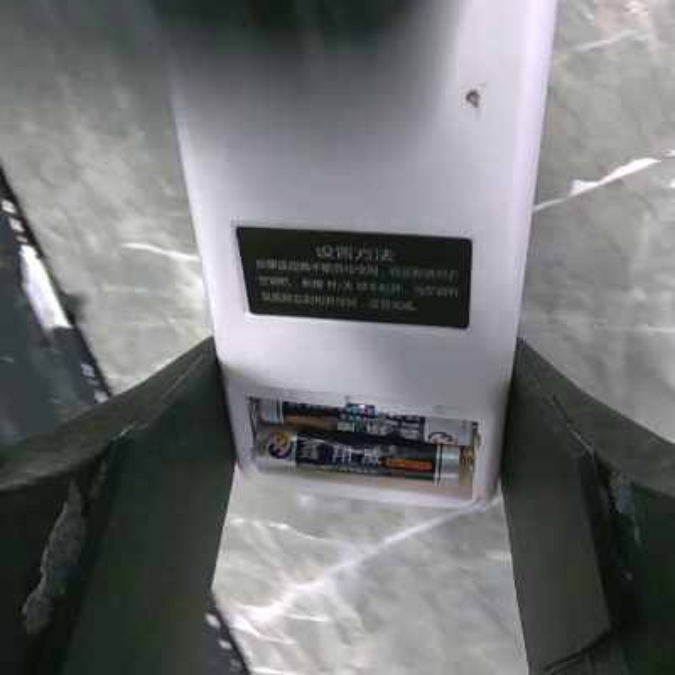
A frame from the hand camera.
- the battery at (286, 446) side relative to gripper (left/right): left
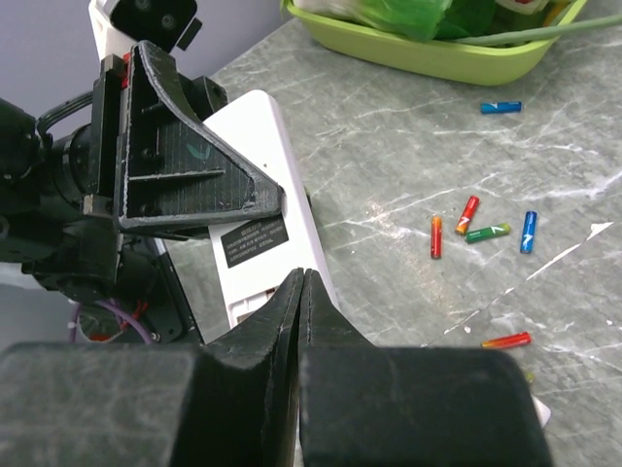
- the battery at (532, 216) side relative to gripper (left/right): right
